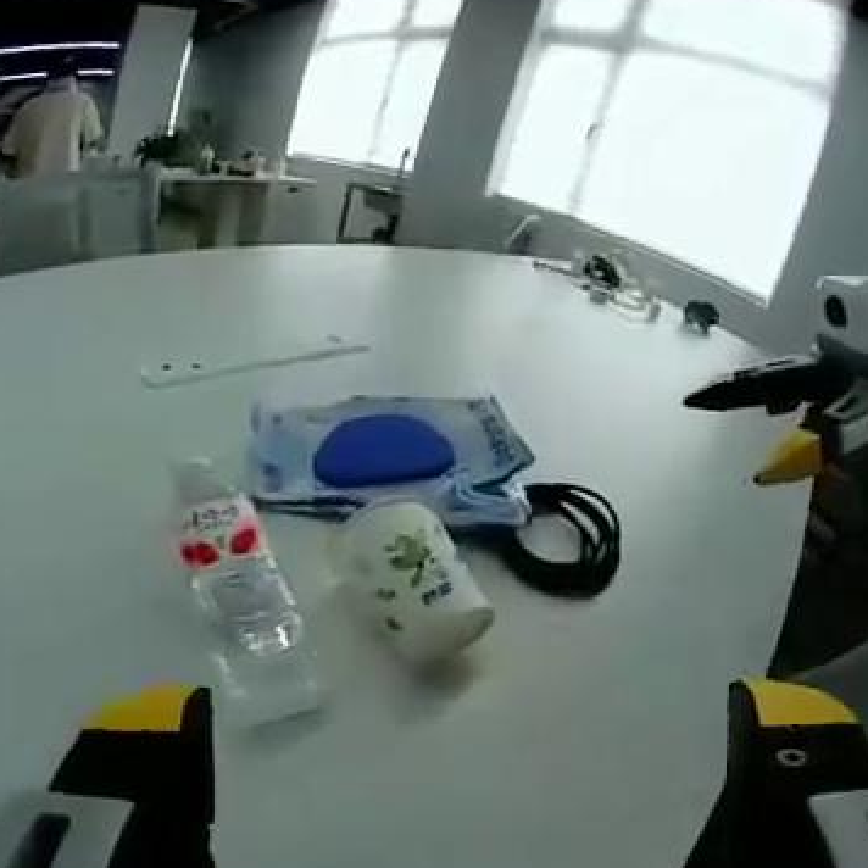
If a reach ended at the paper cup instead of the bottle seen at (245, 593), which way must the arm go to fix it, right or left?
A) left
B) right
A) left
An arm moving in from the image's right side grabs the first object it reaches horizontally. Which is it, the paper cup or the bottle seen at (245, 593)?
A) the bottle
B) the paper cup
B) the paper cup
